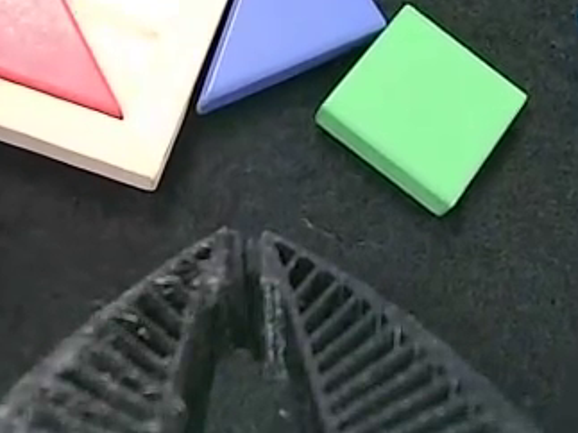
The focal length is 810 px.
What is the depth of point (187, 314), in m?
0.115
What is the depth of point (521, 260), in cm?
18.0
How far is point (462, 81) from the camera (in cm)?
18.2
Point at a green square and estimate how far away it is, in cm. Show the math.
Position in the image: (423, 111)
Opposite edges: (360, 61), (486, 158)
Apparent size = √((486 - 360)² + (158 - 61)²) = 159 px
Real size ≈ 3.5 cm
Depth = focal length × real size / apparent size = 810 × 3.5 / 159 = 17.8 cm
